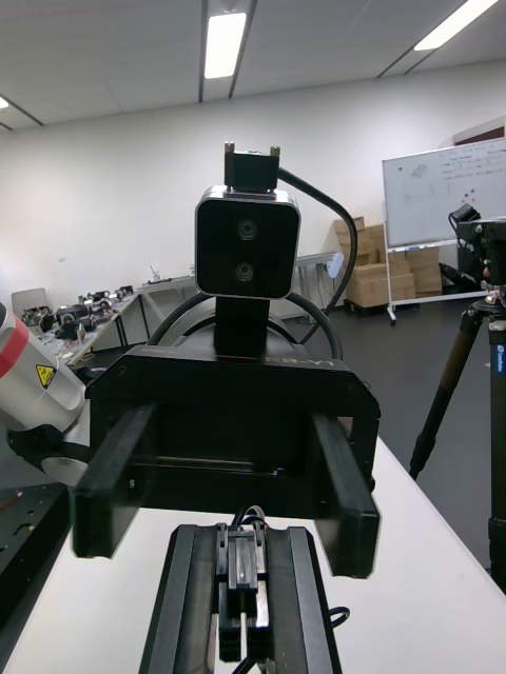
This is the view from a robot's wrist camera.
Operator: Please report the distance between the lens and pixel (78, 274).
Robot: 16.3 feet
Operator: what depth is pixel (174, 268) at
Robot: 16.4 feet
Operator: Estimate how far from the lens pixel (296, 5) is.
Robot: 10.5 feet
